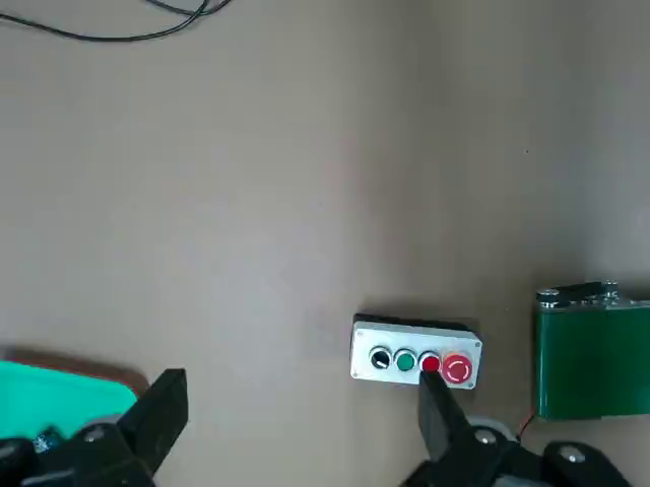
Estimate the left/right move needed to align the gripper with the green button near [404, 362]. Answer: right 10.5 cm
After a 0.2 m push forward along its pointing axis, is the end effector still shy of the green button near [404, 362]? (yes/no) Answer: yes
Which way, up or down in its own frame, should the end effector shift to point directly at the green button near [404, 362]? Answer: down
